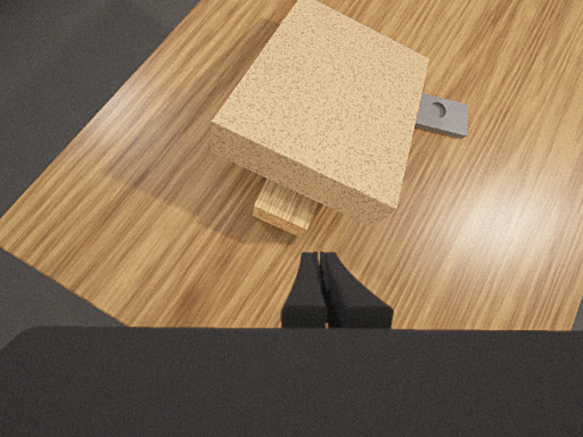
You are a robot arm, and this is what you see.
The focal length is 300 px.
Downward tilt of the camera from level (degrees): 76
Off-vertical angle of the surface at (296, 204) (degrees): 90
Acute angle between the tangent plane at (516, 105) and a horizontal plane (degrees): 0
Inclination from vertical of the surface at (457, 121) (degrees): 90
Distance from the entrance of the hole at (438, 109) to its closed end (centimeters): 0.5
